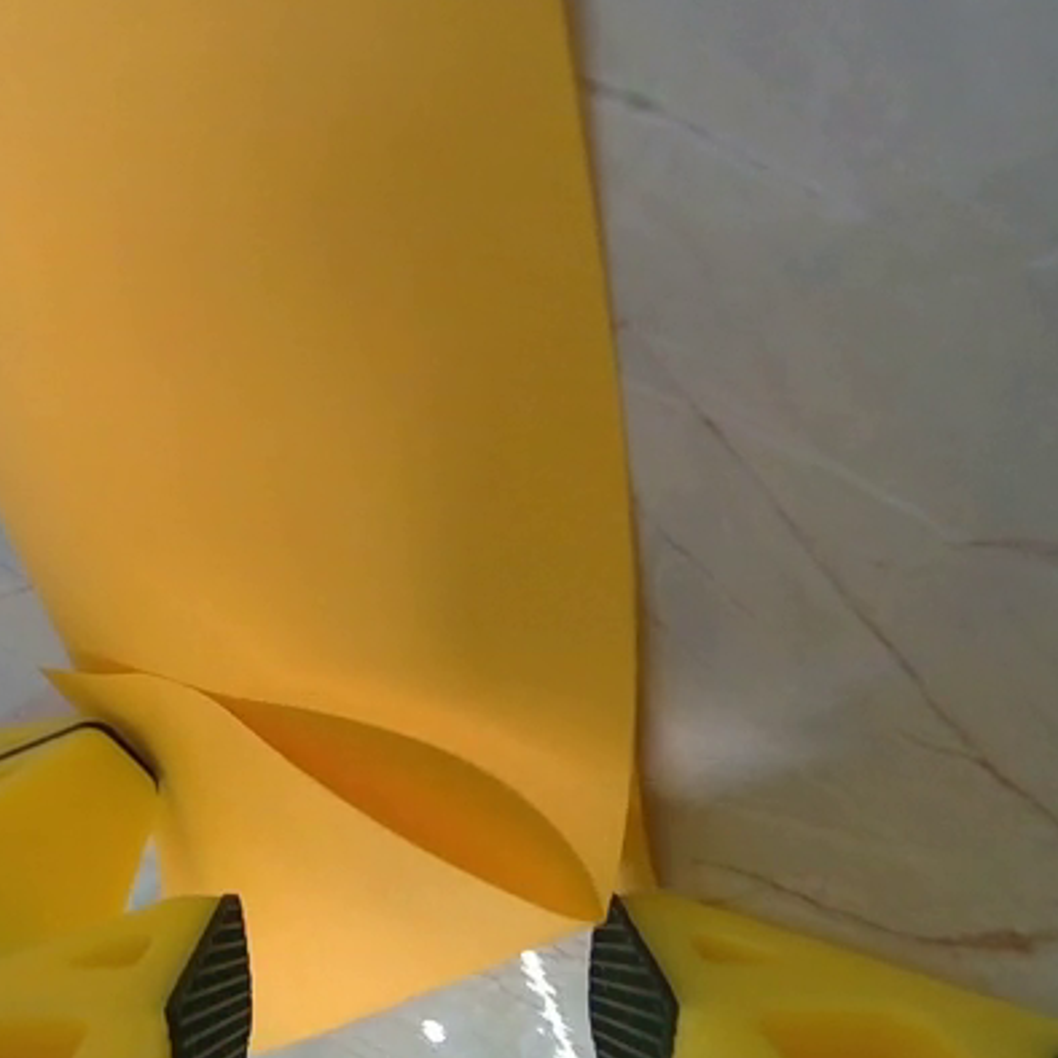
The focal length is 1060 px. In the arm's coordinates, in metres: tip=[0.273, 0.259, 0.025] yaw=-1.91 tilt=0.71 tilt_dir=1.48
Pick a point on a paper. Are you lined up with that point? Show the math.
Paper: at (218, 189)
Going straight down, the gripper lands at: (516, 840)
Offset right in the picture ≈ -0.032 m
Offset up in the picture ≈ 0.058 m
Picture right, in the arm's axes = (cos(yaw), sin(yaw)) = (cos(-1.91), sin(-1.91)) = (-0.333, -0.943)
Picture up, in the arm's axes = (-sin(yaw), cos(yaw)) = (0.943, -0.333)
Move = offset right × picture right + offset up × picture up = -0.032 × (-0.333, -0.943) + 0.058 × (0.943, -0.333) = (0.065, 0.011) m
New position = tip + move = (0.273, 0.259) + (0.065, 0.011) = (0.338, 0.270) m
Distance to move = √(0.065² + 0.011²) = 0.066 m
Lined up (within 0.02 m)? 0.066 ≥ 0.02, so no
